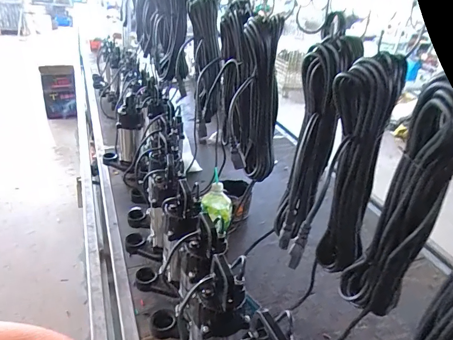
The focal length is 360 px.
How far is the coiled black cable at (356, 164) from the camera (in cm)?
51.1
